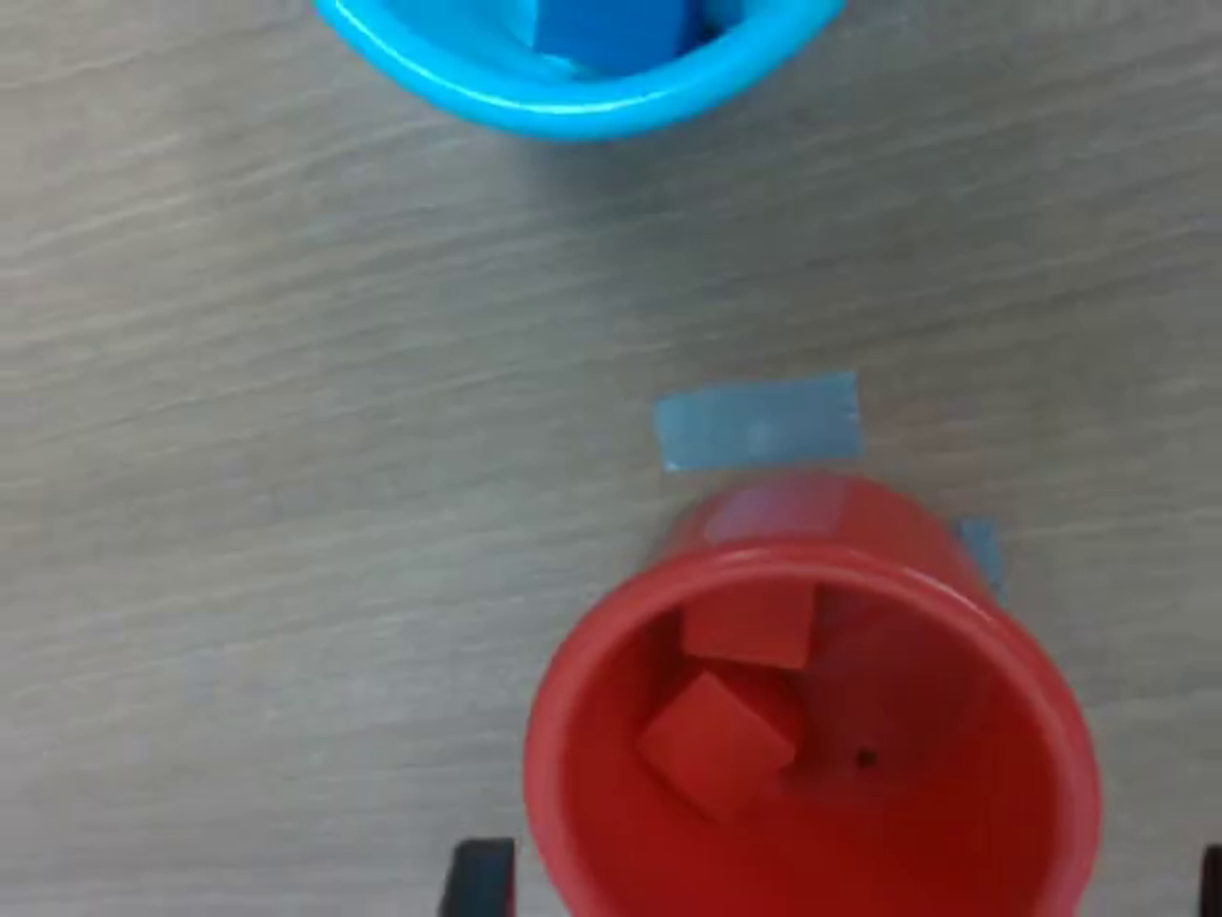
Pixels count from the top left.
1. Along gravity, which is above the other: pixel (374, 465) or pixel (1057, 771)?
pixel (1057, 771)
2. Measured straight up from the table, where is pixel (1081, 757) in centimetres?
7.5
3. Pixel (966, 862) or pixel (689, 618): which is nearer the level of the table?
pixel (689, 618)
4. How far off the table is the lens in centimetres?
24.7
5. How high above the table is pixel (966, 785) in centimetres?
2.3
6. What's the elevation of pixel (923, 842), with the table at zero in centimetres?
2.6
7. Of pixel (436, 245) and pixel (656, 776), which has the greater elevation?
pixel (656, 776)
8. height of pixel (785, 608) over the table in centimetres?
1.8
